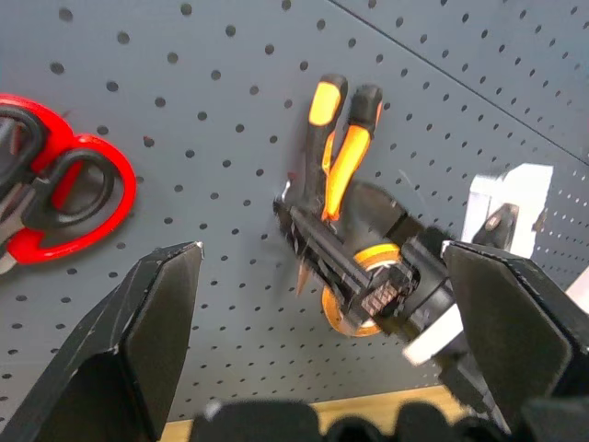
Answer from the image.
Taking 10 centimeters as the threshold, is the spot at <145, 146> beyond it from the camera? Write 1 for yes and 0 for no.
1
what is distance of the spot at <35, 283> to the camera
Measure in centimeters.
22.0 centimeters
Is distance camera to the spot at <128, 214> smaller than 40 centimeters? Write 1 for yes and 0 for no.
1
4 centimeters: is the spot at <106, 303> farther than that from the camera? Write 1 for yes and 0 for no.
1
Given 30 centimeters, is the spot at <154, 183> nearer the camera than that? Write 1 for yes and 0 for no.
1
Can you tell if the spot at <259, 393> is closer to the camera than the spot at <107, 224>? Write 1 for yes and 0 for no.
0
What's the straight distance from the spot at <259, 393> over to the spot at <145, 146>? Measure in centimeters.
28.5 centimeters
